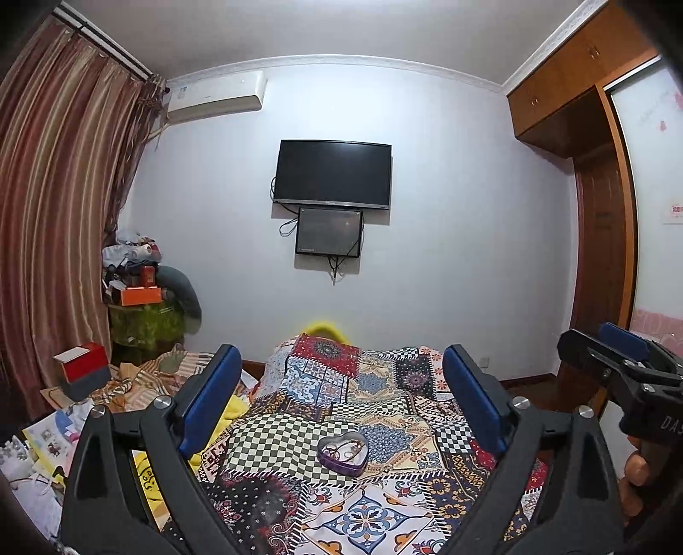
> Distance of the surface at [384, 243] from the lens?
1.65 metres
> Compute the depth of the surface at [494, 112] in camera coordinates.
1.56 metres
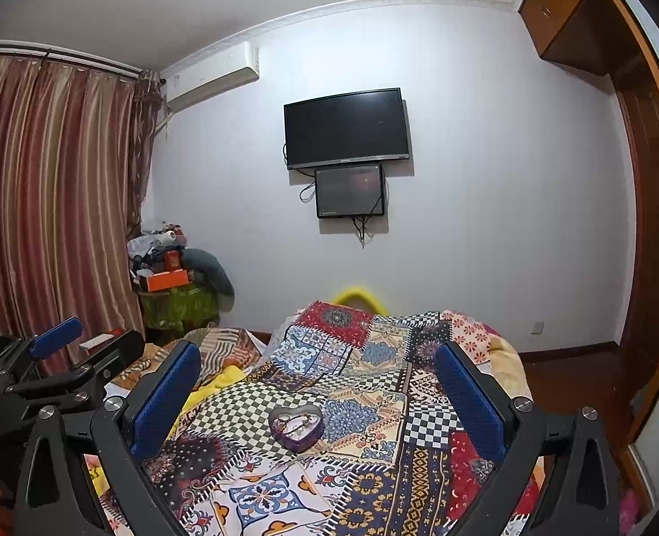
> Distance of the surface at [503, 404] from the lens?
0.07 metres
> Compute the depth of the surface at [340, 220] in camera coordinates.
1.65 metres
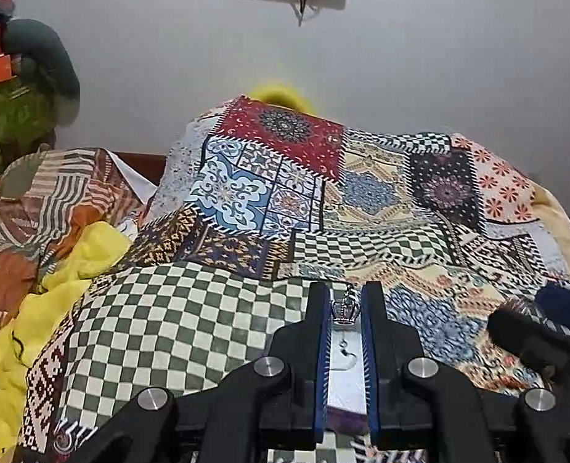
> Distance of the surface at [242, 369] from the lens?
0.08 metres
> Compute the depth of the surface at [55, 63] in camera coordinates.
1.21 metres
